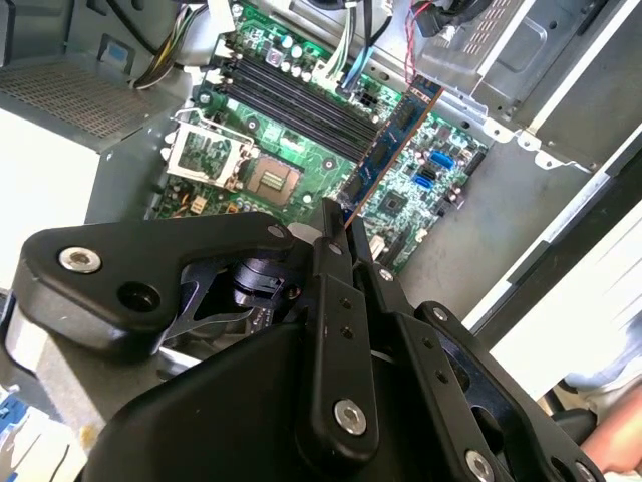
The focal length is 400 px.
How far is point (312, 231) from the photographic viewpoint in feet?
0.448

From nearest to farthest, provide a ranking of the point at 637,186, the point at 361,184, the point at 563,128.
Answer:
the point at 361,184, the point at 637,186, the point at 563,128

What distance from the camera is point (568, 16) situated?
0.309 m

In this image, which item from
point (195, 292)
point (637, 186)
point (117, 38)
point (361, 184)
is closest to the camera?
point (195, 292)

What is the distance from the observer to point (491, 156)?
13.72 inches

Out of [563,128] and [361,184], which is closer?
[361,184]

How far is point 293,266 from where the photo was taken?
114mm

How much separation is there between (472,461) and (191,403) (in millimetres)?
46

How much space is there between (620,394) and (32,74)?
3.817 feet

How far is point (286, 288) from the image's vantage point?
0.368ft

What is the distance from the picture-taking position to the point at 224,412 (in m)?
0.062

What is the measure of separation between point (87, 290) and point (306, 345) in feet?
0.135

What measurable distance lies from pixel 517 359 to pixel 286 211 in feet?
1.212

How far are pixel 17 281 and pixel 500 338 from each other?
0.842 feet

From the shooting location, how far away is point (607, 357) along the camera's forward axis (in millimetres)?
878

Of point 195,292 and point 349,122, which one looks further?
point 349,122

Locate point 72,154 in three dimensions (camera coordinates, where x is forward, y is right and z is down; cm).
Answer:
(20.9, -13.1, -4.6)

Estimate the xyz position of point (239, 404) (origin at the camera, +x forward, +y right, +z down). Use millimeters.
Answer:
(64, -13, 27)

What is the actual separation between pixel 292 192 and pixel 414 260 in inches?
5.52

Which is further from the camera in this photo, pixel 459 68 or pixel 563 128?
pixel 563 128

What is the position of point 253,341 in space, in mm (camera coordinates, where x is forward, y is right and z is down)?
(79, -13, 20)

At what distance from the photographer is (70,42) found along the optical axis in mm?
316

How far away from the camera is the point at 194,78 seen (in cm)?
32.7
